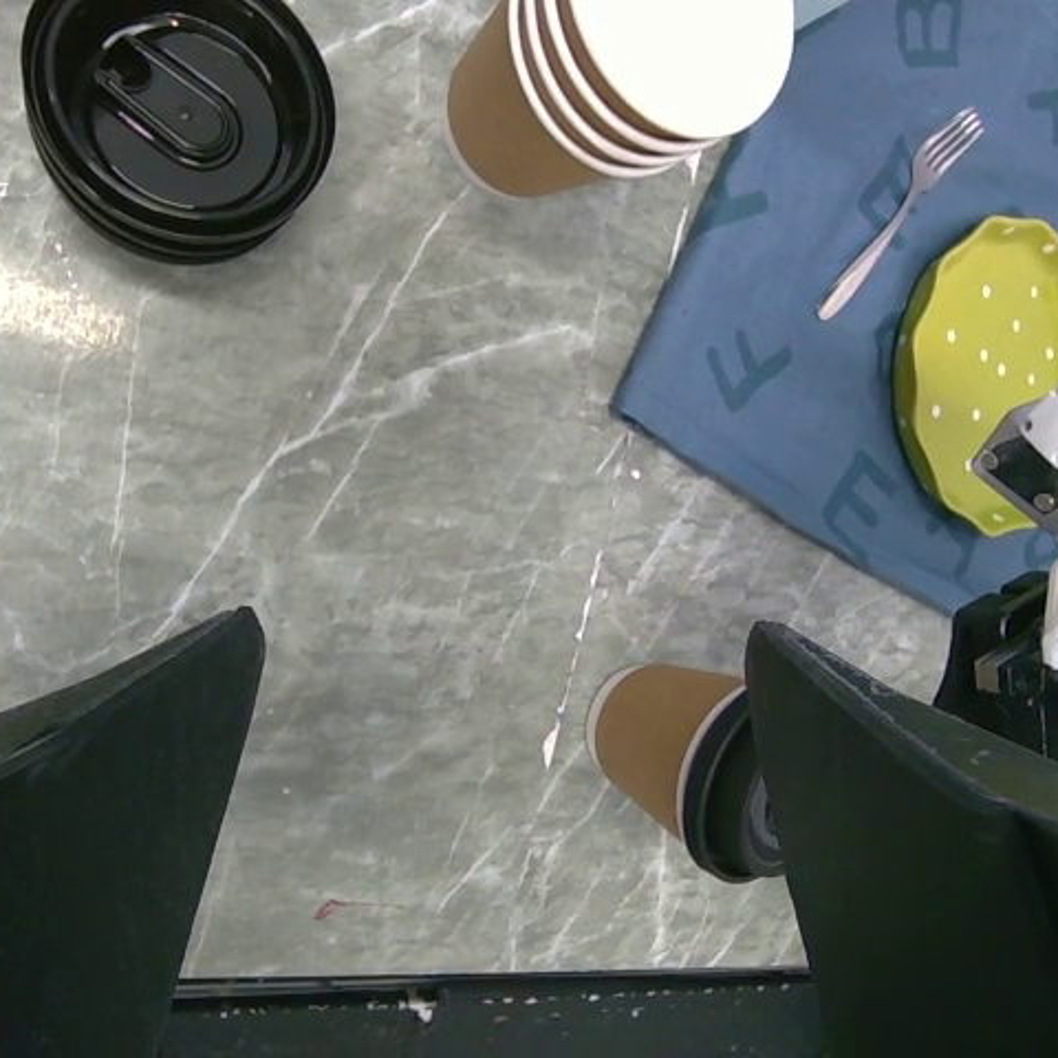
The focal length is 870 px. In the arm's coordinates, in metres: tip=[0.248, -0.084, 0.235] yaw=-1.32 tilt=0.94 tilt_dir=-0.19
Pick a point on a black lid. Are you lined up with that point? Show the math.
Black lid: pixel (181, 115)
Where the gripper would land if lowered vertically: (236, 547)
Gap right in the image ~ -0.027 m
Gap up in the image ~ 0.145 m
Image right, in the arm's axes = (cos(yaw), sin(yaw)) = (cos(-1.32), sin(-1.32)) = (0.248, -0.969)
Image up, in the arm's axes = (-sin(yaw), cos(yaw)) = (0.969, 0.248)
Move = gap right * image right + gap up * image up = -0.027 * (0.248, -0.969) + 0.145 * (0.969, 0.248) = (0.134, 0.062) m
New position = tip + move = (0.248, -0.084) + (0.134, 0.062) = (0.382, -0.022) m
Distance to move = sqrt(0.134**2 + 0.062**2) = 0.148 m
Lined up (within 0.02 m)? 0.148 >= 0.02, so no
